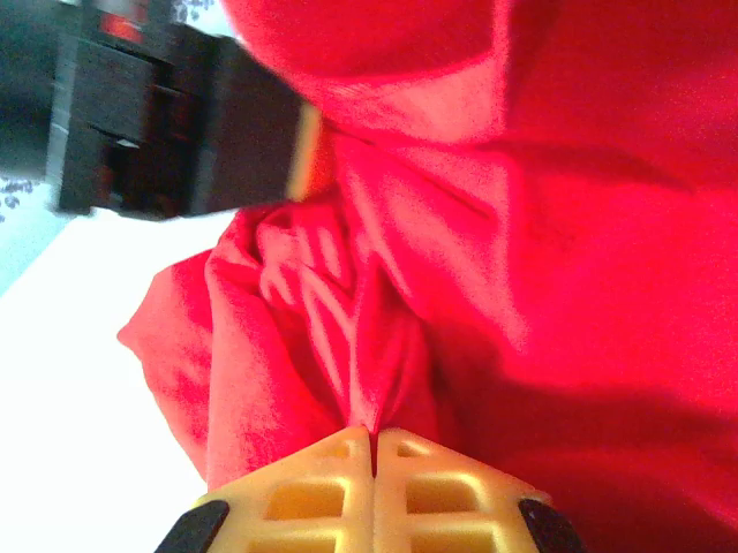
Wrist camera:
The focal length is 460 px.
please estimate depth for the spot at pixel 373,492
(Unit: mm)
66 millimetres

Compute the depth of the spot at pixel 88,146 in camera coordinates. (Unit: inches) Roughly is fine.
4 inches

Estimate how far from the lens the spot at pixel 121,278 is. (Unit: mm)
406 millimetres

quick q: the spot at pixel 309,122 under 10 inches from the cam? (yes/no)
yes

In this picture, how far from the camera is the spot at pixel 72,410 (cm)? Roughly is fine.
33 centimetres

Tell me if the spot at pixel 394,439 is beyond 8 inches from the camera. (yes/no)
no

